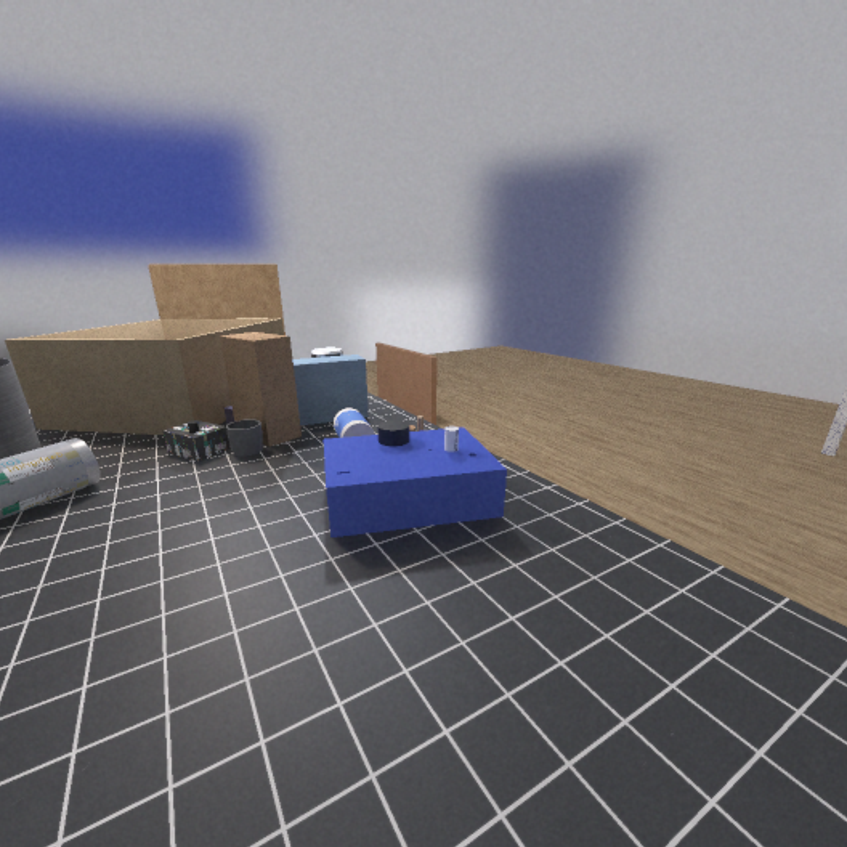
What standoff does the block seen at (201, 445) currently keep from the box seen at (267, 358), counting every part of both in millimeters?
45
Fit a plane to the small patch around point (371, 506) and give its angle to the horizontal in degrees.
90
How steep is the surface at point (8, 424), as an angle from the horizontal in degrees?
89
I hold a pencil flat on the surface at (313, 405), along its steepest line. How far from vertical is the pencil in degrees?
0
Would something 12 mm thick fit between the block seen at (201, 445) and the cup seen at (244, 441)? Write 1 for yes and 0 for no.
0
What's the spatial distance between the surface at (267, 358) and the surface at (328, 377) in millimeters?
146
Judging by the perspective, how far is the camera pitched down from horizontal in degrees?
19
